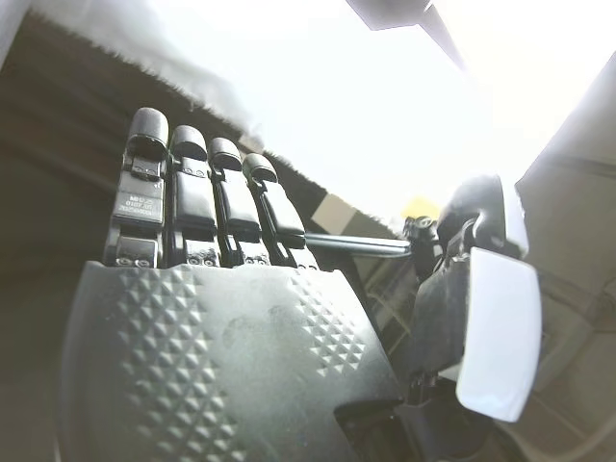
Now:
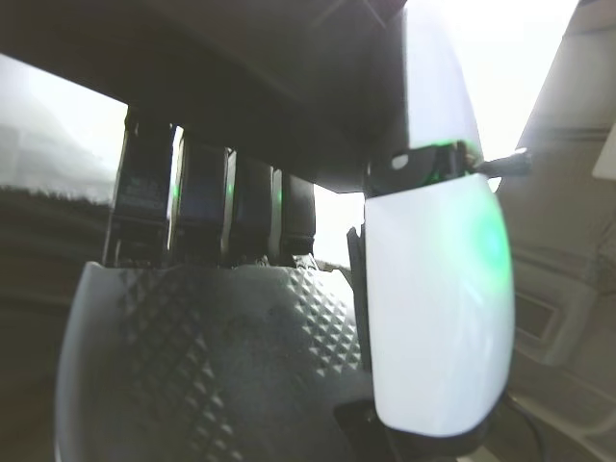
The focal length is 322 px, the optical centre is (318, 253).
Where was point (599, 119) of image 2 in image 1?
out of view
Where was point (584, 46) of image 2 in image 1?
out of view
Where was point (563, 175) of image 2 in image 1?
[588, 208]
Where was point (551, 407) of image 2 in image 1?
[518, 429]
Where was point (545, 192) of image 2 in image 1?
[566, 221]
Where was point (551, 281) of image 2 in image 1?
[549, 307]
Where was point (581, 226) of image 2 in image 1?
[594, 261]
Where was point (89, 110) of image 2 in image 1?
out of view
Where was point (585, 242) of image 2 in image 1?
[594, 277]
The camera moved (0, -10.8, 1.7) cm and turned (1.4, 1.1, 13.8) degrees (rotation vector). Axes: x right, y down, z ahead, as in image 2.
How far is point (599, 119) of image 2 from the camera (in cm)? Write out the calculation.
Same point in image 1: out of view, so can't triangulate
Estimated depth ≈ 151.6 cm
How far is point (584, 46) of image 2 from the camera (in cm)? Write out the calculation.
Same point in image 1: out of view, so can't triangulate
Estimated depth ≈ 160.0 cm
